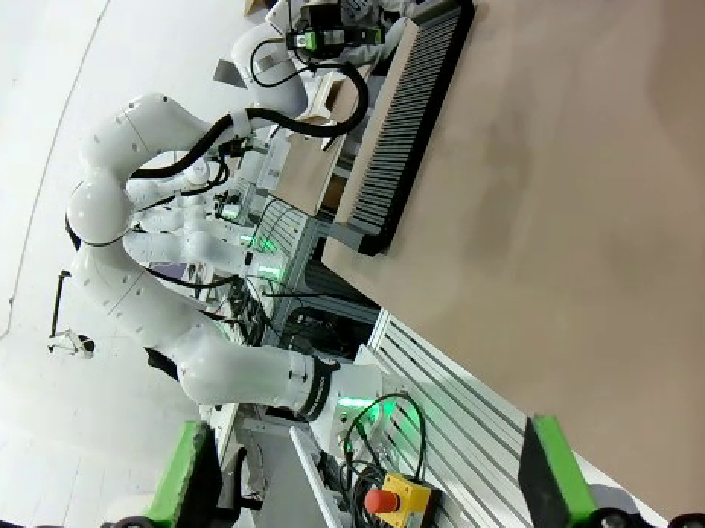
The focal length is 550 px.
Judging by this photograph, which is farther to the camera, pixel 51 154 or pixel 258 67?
pixel 51 154

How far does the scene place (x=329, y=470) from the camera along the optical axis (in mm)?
1110

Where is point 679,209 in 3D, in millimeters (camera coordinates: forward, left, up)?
(379, -259, 44)

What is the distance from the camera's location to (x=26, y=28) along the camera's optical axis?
166.10 inches

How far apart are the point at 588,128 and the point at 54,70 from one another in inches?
208.73

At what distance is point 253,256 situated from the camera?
2.146 meters

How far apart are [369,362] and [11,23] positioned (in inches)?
201.31

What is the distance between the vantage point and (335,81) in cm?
228.0

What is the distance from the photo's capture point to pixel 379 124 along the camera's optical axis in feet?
3.589

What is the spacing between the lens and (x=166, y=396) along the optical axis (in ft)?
17.607

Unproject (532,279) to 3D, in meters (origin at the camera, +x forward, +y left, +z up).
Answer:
(0.532, -0.181, -0.015)

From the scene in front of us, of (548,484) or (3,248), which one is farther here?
(3,248)

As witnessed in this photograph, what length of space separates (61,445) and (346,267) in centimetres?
372.8

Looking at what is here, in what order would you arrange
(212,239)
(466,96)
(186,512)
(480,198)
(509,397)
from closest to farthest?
1. (186,512)
2. (509,397)
3. (480,198)
4. (466,96)
5. (212,239)

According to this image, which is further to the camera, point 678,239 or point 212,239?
point 212,239

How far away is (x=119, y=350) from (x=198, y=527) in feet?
20.648

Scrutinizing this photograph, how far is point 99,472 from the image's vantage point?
3590 mm

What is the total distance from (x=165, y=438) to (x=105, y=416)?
0.583 metres

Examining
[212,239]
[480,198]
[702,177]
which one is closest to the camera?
[702,177]

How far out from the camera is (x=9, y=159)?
4559 mm

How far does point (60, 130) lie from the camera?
4674 mm

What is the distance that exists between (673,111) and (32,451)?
428.2cm

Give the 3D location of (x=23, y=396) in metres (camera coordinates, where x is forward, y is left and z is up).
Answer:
(4.061, 2.856, -1.139)
